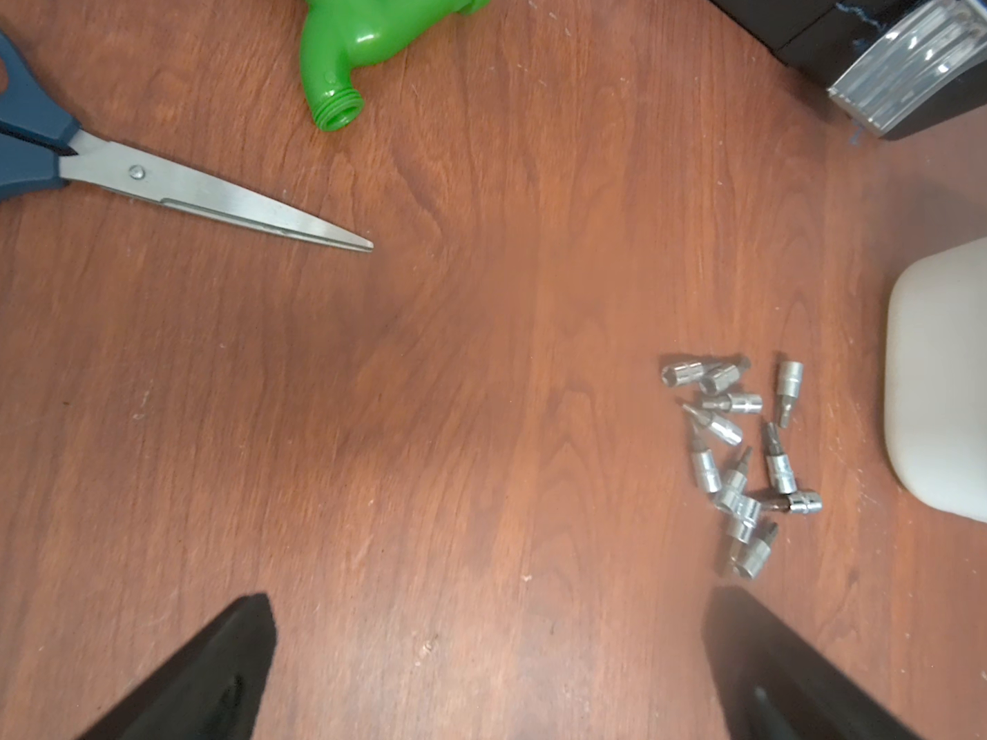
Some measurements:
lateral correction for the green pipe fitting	Left 47 mm
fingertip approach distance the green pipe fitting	144 mm
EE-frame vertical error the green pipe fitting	Up 112 mm
